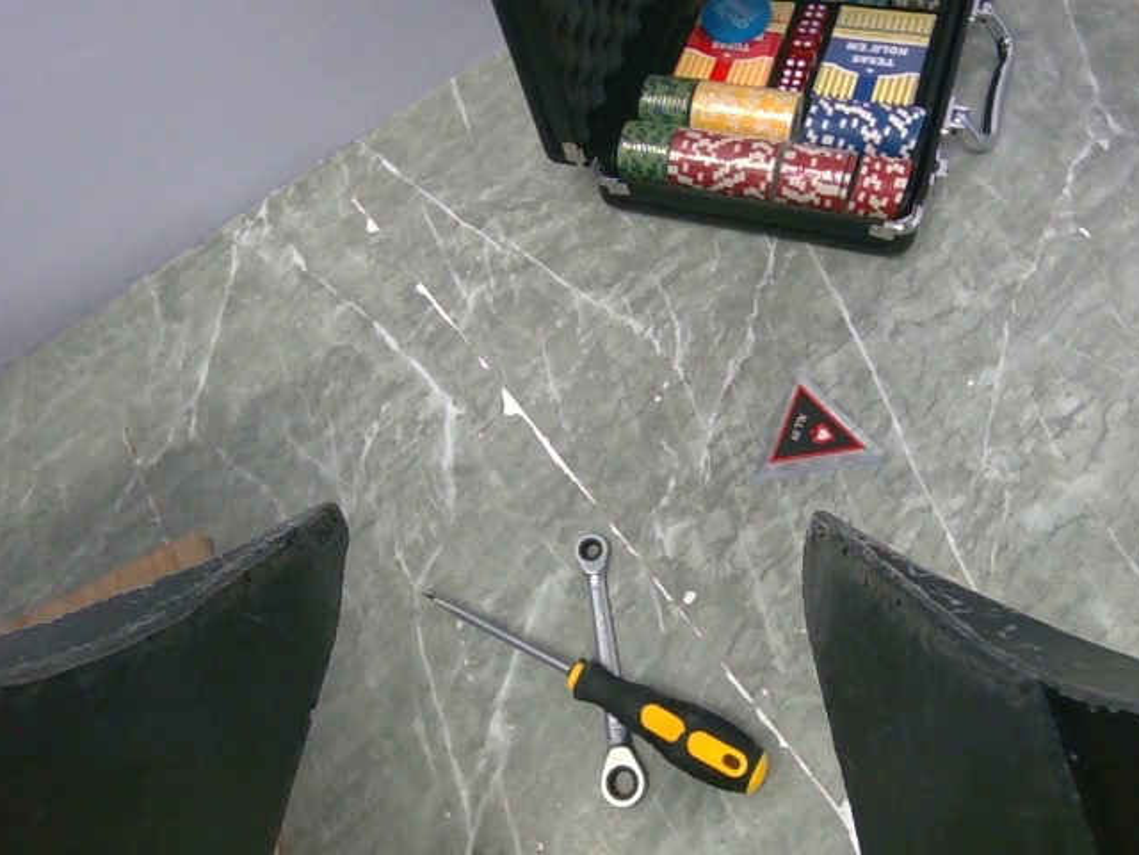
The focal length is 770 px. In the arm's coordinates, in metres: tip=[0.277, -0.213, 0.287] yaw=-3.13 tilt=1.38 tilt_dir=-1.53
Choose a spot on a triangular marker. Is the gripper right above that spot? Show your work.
Triangular marker: pixel (819, 444)
Going straight down, the gripper lands at: (671, 712)
Gap right in the picture ~ 0.088 m
Gap up in the picture ~ 0.145 m
Picture right, in the arm's axes = (cos(yaw), sin(yaw)) = (cos(-3.13), sin(-3.13)) = (-1.000, -0.012)
Picture up, in the arm's axes = (-sin(yaw), cos(yaw)) = (0.012, -1.000)
Move = gap right * picture right + gap up * picture up = 0.088 * (-1.000, -0.012) + 0.145 * (0.012, -1.000) = (-0.086, -0.146) m
New position = tip + move = (0.277, -0.213) + (-0.086, -0.146) = (0.191, -0.359) m
Distance to move = sqrt((-0.086)**2 + (-0.146)**2) = 0.169 m
Lined up (within 0.02 m)? 0.169 >= 0.02, so no
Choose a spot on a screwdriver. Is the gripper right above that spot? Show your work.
Screwdriver: pixel (703, 743)
Going straight down, the gripper lands at: (671, 712)
Gap right in the picture ~ 0.015 m
Gap up in the picture ~ -0.014 m
Picture right, in the arm's axes = (cos(yaw), sin(yaw)) = (cos(-3.13), sin(-3.13)) = (-1.000, -0.012)
Picture up, in the arm's axes = (-sin(yaw), cos(yaw)) = (0.012, -1.000)
Move = gap right * picture right + gap up * picture up = 0.015 * (-1.000, -0.012) + (-0.014) * (0.012, -1.000) = (-0.015, 0.014) m
New position = tip + move = (0.277, -0.213) + (-0.015, 0.014) = (0.262, -0.199) m
Distance to move = sqrt((-0.015)**2 + 0.014**2) = 0.021 m
Lined up (within 0.02 m)? 0.021 >= 0.02, so no
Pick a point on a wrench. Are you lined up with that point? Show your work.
Wrench: pixel (625, 782)
Going straight down, the gripper lands at: (671, 712)
Gap right in the picture ~ -0.025 m
Gap up in the picture ~ -0.029 m
Picture right, in the arm's axes = (cos(yaw), sin(yaw)) = (cos(-3.13), sin(-3.13)) = (-1.000, -0.012)
Picture up, in the arm's axes = (-sin(yaw), cos(yaw)) = (0.012, -1.000)
Move = gap right * picture right + gap up * picture up = -0.025 * (-1.000, -0.012) + (-0.029) * (0.012, -1.000) = (0.025, 0.029) m
New position = tip + move = (0.277, -0.213) + (0.025, 0.029) = (0.302, -0.184) m
Distance to move = sqrt(0.025**2 + 0.029**2) = 0.038 m
Lined up (within 0.02 m)? 0.038 >= 0.02, so no
